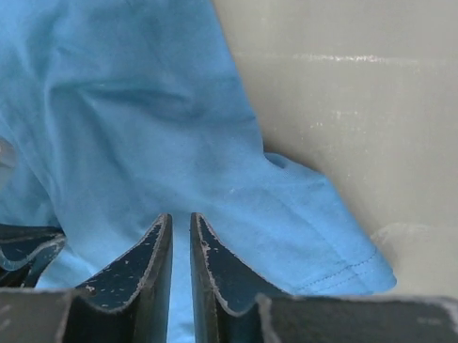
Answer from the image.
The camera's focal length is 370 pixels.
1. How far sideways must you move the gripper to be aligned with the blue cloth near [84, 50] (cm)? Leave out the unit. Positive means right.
-5.2
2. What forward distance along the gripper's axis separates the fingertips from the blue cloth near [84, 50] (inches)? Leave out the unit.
3.7
